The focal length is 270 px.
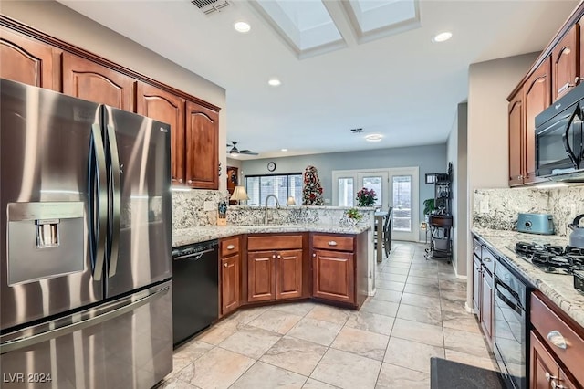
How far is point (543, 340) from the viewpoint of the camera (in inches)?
46.0

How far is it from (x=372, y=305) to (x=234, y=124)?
13.1 feet

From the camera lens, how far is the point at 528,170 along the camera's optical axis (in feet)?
7.34

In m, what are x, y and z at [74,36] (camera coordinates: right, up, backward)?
(-1.67, 1.21, -2.11)

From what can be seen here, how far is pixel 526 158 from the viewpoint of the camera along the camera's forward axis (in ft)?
7.52

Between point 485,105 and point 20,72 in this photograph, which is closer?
point 20,72

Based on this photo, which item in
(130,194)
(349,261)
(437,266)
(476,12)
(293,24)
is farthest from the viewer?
(437,266)

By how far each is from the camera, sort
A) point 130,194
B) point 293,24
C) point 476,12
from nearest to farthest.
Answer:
1. point 130,194
2. point 476,12
3. point 293,24

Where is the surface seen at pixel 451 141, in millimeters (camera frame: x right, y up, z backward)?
(3139, 1034, -5410)

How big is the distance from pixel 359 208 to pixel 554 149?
6.31ft

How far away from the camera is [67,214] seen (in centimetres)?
134

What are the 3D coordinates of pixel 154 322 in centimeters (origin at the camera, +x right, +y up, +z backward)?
(-89, -83, -177)

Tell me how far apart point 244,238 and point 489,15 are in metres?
2.90

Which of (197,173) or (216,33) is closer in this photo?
(216,33)

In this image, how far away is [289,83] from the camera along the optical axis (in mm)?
3400

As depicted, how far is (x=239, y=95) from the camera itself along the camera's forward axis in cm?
380

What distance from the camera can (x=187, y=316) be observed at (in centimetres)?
230

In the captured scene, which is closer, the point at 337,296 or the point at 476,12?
the point at 476,12

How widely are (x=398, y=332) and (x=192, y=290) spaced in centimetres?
190

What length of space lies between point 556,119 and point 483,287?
54.6 inches

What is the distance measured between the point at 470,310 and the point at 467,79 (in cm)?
260

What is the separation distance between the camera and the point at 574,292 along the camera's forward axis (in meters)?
1.01

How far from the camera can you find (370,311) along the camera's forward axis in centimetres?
301
